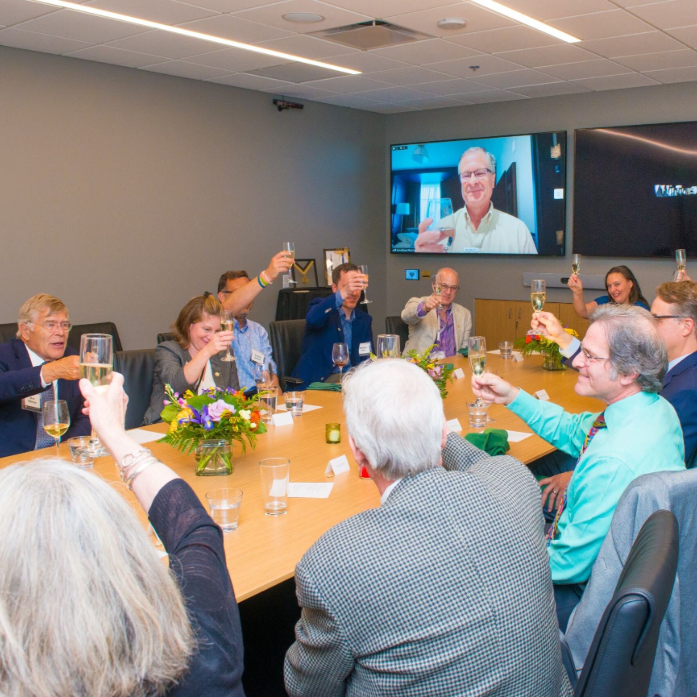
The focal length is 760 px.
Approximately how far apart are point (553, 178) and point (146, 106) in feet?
13.5

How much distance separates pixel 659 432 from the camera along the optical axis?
2141mm

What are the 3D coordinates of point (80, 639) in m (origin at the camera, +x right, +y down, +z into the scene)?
(-0.31, 0.33, 0.86)

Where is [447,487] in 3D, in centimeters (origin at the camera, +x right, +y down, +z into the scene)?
(18, 26, 140)

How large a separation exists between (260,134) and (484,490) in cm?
671

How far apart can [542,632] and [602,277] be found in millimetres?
6748

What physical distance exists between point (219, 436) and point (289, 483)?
314 millimetres

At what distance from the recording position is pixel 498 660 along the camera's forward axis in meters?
1.31

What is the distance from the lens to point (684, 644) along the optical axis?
192 centimetres

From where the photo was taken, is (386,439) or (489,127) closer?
(386,439)

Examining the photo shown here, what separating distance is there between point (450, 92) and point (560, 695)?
7.00 meters

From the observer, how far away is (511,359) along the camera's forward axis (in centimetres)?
518

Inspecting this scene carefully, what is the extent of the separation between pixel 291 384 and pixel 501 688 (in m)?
3.45

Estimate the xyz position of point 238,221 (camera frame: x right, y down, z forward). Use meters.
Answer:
(-1.09, -1.25, 7.46)

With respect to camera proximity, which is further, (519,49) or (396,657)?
(519,49)

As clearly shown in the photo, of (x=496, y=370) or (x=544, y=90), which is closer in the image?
(x=496, y=370)

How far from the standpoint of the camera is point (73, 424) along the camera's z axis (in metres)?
3.40

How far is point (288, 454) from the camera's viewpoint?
2904mm

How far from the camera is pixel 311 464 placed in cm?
278

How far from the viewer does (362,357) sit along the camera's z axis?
5.19 m

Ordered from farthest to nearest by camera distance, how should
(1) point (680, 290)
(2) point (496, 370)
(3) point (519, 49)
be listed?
(3) point (519, 49) > (2) point (496, 370) > (1) point (680, 290)

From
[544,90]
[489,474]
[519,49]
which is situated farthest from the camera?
[544,90]

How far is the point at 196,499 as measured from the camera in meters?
1.31
